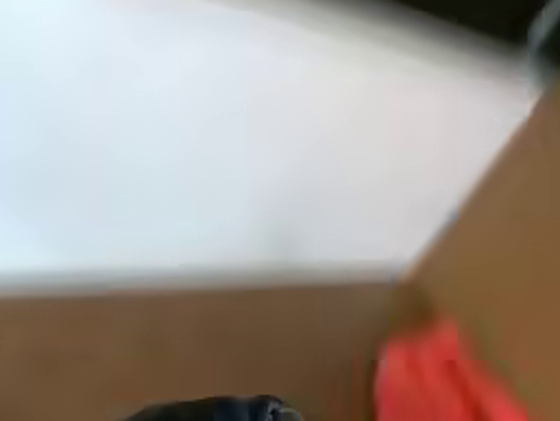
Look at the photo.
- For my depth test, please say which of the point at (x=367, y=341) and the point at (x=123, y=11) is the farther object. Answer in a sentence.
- Of the point at (x=367, y=341) and the point at (x=123, y=11), the one sitting further away is the point at (x=367, y=341).
